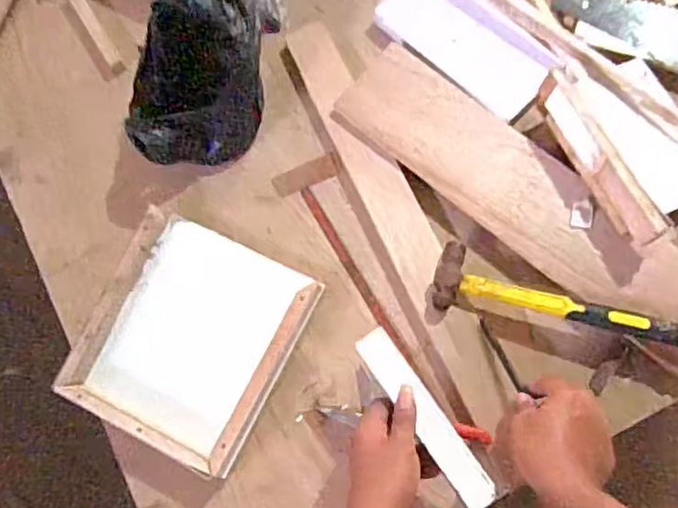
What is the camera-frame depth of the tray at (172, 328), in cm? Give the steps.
Edge pixels: (244, 245), (140, 443)
Physical size across the view ≈ 25.0 cm
Size in the image = √((244 - 140)² + (443 - 245)²) = 224 px
Focal length ≈ 620 px
Distance = focal length × physical size / size in the image = 620 × 25.0 / 224 = 69.2 cm
